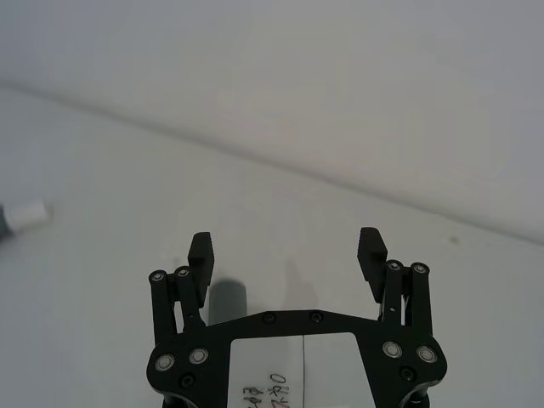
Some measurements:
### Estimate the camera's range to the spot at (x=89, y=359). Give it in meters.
Approx. 0.234 m.

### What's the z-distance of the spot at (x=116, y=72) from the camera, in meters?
Approx. 0.422 m.

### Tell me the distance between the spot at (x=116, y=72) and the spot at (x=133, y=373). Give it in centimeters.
Approx. 35.9 cm.

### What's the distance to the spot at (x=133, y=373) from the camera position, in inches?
Approx. 9.0 in.

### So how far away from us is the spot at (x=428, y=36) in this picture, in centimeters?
Approx. 30.0 cm.

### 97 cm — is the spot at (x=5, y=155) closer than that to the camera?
Yes.

